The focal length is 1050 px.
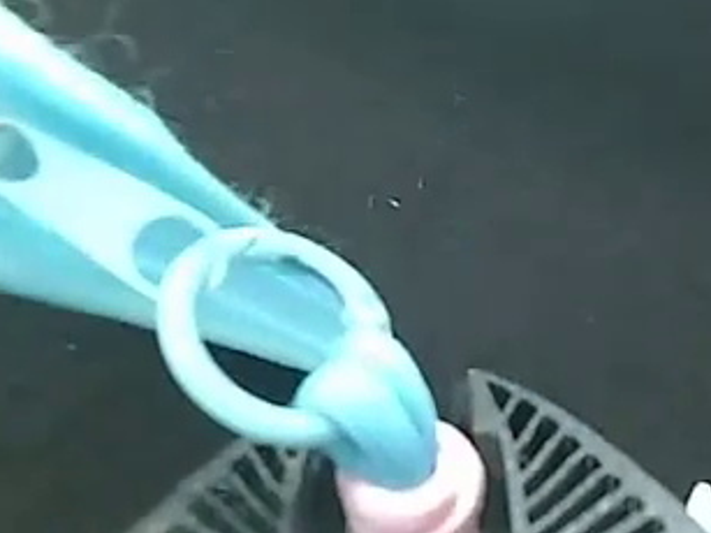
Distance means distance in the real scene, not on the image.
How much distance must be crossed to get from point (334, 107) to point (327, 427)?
0.244m

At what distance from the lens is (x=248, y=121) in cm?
33.8

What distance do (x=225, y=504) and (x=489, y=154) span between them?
253 millimetres

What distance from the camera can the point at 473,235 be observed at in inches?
12.79

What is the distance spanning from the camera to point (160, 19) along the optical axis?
1.173 feet

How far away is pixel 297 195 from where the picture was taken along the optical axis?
32.4 cm

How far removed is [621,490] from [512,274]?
217 millimetres

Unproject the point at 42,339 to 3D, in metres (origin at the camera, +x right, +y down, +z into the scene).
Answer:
(-0.080, 0.019, 0.285)

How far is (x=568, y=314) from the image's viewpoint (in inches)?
12.34

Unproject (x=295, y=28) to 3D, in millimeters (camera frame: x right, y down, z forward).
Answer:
(-21, -82, 365)

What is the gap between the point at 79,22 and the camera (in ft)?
1.154

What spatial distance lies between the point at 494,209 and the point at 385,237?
0.125ft

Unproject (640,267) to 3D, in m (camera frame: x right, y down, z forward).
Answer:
(0.090, 0.000, 0.327)

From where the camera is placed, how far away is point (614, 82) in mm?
374

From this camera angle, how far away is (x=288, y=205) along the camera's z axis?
0.322 meters

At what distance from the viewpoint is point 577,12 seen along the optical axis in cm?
39.3

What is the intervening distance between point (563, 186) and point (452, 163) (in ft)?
0.125
